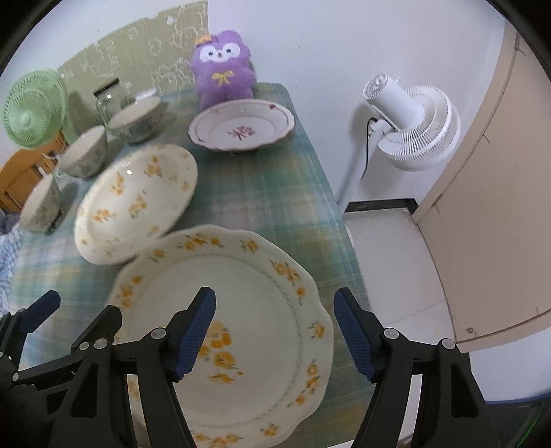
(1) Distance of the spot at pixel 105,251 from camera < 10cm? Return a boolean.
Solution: False
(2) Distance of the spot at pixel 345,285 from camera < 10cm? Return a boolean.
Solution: False
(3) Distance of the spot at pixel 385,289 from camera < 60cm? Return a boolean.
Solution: False
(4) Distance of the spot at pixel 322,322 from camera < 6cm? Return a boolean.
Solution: False
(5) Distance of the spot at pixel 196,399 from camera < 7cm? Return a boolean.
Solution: False
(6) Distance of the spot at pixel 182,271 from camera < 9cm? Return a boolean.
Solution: False
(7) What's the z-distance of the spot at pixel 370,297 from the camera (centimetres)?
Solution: 91.9
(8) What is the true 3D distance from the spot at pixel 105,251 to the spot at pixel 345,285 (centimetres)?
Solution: 27.2
